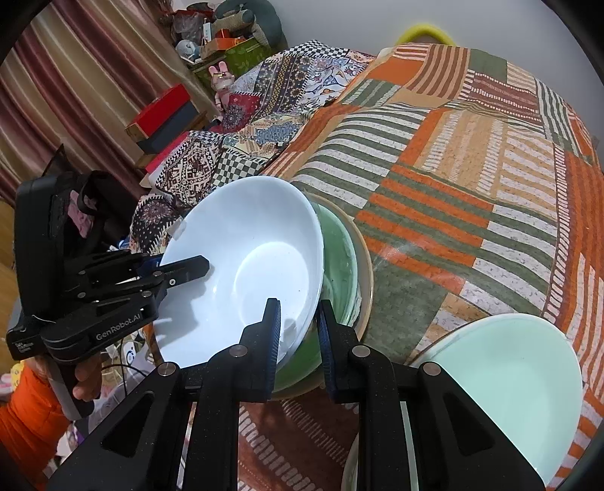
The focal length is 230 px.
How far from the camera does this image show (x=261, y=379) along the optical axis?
0.07 m

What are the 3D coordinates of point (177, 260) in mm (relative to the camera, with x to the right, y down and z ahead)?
(-99, 8, 177)

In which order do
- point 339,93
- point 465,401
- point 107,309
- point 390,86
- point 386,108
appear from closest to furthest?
point 465,401 → point 107,309 → point 386,108 → point 390,86 → point 339,93

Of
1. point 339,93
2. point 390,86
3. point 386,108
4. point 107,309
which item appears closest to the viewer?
point 107,309

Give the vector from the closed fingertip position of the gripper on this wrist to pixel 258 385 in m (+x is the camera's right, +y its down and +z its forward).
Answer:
(-0.014, 0.008, -0.062)

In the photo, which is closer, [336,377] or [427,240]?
[336,377]

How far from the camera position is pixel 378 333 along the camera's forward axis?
0.512ft

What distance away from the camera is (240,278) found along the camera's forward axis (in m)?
0.19

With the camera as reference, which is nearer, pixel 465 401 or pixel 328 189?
pixel 465 401

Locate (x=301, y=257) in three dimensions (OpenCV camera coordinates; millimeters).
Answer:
(4, 4, 167)

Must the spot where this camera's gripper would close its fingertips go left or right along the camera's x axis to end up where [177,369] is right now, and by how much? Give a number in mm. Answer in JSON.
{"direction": "left", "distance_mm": 44}

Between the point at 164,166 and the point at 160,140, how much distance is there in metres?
0.24

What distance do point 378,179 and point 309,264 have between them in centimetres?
13.5

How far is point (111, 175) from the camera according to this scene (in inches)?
41.69

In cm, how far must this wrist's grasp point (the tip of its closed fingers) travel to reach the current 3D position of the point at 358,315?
3.7

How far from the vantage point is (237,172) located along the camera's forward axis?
20.57 inches

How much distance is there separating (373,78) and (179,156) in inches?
23.49

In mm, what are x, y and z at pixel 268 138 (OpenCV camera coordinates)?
(-71, -295, 555)

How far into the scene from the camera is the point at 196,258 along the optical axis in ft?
0.56

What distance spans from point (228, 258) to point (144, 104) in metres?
1.57

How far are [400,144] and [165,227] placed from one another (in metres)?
0.52

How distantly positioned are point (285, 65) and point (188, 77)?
96.7 cm

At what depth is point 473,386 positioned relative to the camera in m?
0.09

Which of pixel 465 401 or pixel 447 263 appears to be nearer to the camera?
pixel 465 401

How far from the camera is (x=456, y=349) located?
0.10m

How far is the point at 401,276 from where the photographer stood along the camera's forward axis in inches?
6.66

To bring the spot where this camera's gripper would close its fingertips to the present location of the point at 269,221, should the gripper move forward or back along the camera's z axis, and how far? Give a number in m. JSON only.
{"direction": "forward", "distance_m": 0.048}
